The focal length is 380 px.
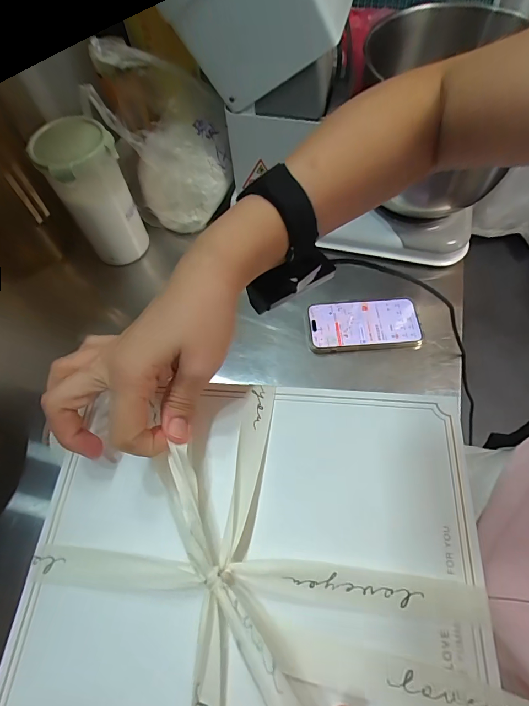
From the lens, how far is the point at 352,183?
0.839 ft

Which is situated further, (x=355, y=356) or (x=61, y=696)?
(x=355, y=356)

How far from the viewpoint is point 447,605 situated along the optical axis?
20.3 cm

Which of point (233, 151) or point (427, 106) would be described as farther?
point (233, 151)

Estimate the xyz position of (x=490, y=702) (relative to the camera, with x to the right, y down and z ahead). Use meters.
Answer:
(0.112, 0.173, 0.186)

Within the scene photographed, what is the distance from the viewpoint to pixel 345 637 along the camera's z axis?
19.8 cm

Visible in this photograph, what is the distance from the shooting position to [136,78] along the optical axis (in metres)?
0.482

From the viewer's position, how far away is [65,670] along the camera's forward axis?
23.0 cm

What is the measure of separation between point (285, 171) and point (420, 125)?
0.324 ft

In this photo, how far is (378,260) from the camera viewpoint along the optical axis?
0.610 metres

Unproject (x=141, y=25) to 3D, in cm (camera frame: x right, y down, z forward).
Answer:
(-17.1, -45.6, 52.2)

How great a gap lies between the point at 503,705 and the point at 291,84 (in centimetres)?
54.6

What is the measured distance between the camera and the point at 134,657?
0.783 ft

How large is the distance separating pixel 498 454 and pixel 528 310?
136.9cm

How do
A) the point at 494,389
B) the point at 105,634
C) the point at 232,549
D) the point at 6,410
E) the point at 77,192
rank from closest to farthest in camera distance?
the point at 232,549
the point at 105,634
the point at 77,192
the point at 6,410
the point at 494,389

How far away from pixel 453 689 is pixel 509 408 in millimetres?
1525

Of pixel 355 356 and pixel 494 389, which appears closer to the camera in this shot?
pixel 355 356

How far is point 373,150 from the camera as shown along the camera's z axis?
24.4 centimetres

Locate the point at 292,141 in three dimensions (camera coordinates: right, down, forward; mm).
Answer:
(40, -301, 533)

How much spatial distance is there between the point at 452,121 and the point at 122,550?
13.82 inches

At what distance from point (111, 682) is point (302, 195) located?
325mm

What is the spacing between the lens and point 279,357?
1.777 ft

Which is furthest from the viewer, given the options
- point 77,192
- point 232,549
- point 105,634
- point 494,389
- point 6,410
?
point 494,389
